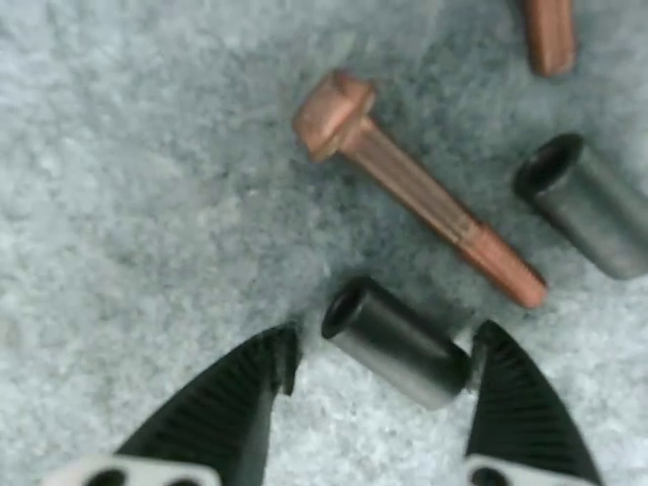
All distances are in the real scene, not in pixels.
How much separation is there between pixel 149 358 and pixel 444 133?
4.25 inches

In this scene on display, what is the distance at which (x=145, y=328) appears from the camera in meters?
0.135

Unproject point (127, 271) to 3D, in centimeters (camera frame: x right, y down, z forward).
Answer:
(-5.9, 0.8, 12.8)

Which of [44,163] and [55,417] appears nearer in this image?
[44,163]

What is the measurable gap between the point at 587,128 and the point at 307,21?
0.080 m

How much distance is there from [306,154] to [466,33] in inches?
1.99

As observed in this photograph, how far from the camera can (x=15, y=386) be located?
5.41 inches

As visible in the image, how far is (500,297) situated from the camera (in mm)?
140

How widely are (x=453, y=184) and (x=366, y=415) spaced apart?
79mm

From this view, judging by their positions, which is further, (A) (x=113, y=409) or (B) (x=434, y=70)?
(A) (x=113, y=409)

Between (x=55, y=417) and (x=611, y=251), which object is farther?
(x=55, y=417)

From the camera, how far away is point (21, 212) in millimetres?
121

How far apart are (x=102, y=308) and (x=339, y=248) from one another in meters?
0.070

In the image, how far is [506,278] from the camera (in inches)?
5.05

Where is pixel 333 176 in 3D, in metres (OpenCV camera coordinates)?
(-0.001, -0.018, 0.125)

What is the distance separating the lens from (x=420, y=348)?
0.122 metres

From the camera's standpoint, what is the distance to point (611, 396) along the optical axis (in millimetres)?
154

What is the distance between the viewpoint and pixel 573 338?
146mm

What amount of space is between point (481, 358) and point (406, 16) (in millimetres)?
87

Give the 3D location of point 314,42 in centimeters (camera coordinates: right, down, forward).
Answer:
(-0.5, -5.0, 11.3)

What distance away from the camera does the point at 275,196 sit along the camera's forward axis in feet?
0.411
